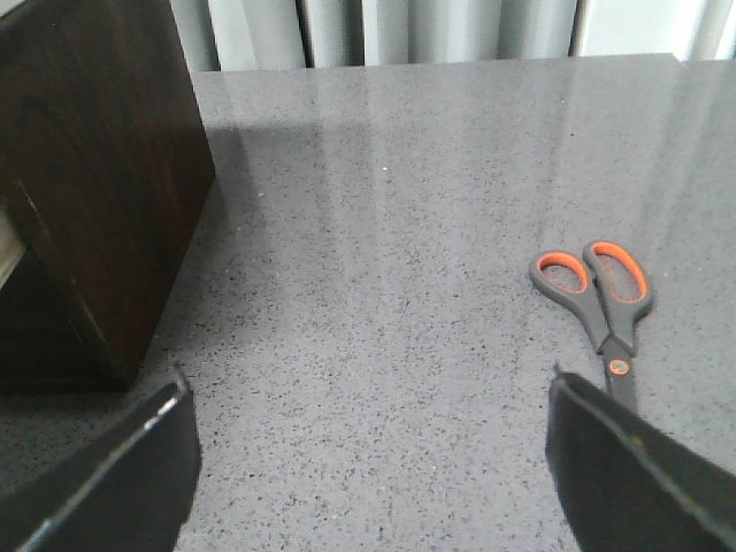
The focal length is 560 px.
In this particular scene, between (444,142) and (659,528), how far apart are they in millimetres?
519

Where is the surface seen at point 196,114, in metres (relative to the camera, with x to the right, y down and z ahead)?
(-0.151, -0.128, 0.485)

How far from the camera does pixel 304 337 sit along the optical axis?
377 millimetres

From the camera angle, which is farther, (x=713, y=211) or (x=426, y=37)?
(x=426, y=37)

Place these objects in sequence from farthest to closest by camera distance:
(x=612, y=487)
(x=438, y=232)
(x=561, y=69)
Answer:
(x=561, y=69) → (x=438, y=232) → (x=612, y=487)

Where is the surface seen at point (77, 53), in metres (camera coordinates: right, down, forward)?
(-0.154, -0.110, 0.298)

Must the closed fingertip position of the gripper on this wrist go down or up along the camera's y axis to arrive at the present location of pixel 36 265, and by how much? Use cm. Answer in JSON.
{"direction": "up", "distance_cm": 3.1}

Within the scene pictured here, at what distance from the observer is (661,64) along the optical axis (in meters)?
0.67

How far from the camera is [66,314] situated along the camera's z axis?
11.98 inches

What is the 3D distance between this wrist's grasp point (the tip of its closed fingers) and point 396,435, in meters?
0.21

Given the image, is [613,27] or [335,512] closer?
[335,512]

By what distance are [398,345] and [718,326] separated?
207 mm

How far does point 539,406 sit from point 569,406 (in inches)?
9.71

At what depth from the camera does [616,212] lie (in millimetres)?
463

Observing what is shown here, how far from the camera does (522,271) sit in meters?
0.42

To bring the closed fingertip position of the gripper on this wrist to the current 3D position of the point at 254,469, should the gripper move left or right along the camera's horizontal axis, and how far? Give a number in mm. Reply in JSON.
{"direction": "left", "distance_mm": 65}

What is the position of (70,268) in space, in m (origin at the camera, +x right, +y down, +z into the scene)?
(-0.152, 0.002, 0.286)

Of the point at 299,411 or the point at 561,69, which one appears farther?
the point at 561,69

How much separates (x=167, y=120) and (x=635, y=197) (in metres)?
0.38

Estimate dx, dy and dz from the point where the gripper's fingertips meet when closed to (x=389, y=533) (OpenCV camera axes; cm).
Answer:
(0.8, 10.1, 16.2)

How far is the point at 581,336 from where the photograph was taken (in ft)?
1.21

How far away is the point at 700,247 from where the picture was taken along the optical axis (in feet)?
1.40

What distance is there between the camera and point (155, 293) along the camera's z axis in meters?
0.39

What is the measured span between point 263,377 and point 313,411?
4.2 centimetres

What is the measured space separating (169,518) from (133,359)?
0.28 m

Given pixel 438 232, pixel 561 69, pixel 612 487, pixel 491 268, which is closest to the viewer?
pixel 612 487

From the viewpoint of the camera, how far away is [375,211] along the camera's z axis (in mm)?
484
